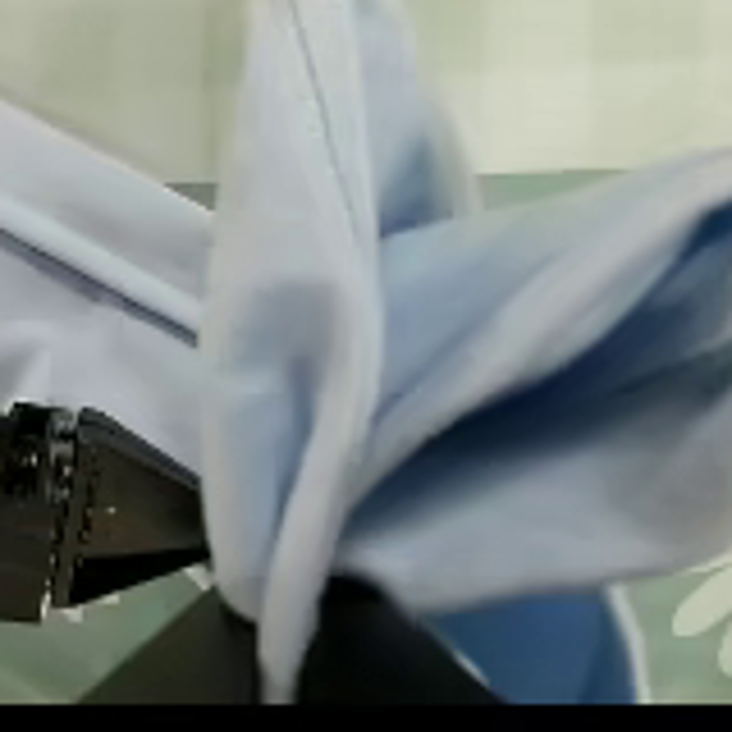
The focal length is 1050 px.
the spot at pixel (496, 20) z-depth: 429 millimetres
the spot at pixel (16, 57) depth: 472 millimetres
the spot at pixel (615, 171) camera depth: 418 millimetres
the spot at pixel (542, 20) depth: 425 millimetres
the spot at pixel (464, 84) camera depth: 430 millimetres
true distance the spot at pixel (496, 20) to the spot at pixel (16, 57): 217 millimetres
the spot at pixel (446, 38) depth estimate: 432 millimetres
depth to the spot at pixel (121, 372): 455 millimetres
